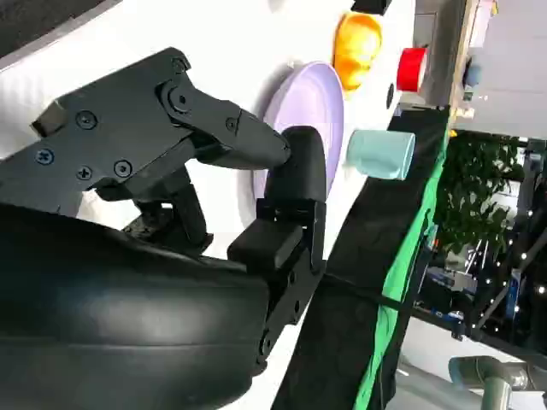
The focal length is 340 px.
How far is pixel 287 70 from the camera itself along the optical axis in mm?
328

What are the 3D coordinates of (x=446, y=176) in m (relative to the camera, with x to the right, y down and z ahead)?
(1.993, -0.367, 3.846)

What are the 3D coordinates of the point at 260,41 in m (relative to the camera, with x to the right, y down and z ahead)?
(-0.011, -0.140, 0.279)

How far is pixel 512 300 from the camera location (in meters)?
4.70

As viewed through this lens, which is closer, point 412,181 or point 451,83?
point 412,181

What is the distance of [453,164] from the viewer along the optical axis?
375.7cm

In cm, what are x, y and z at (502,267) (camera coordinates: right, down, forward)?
(316.2, 83.1, 459.5)

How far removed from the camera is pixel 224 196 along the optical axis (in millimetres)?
290

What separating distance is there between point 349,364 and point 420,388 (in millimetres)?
972

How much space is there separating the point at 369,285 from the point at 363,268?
0.05 m

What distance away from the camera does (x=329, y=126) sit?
0.43 meters

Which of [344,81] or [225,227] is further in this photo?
[344,81]

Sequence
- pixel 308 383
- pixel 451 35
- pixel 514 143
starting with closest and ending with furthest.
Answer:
pixel 308 383 → pixel 451 35 → pixel 514 143

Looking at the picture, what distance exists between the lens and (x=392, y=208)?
3.188ft

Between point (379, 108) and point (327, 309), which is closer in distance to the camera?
point (379, 108)

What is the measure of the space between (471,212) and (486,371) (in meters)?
3.10

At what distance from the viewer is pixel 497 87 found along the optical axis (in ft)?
6.66

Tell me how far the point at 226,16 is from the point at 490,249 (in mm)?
5044

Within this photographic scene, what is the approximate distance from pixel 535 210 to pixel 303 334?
4.80 meters

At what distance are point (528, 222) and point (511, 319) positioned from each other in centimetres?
137.8

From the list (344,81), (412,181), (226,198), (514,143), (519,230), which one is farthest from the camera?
(519,230)

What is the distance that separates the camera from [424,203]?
1007 mm

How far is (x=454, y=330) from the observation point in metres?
0.77
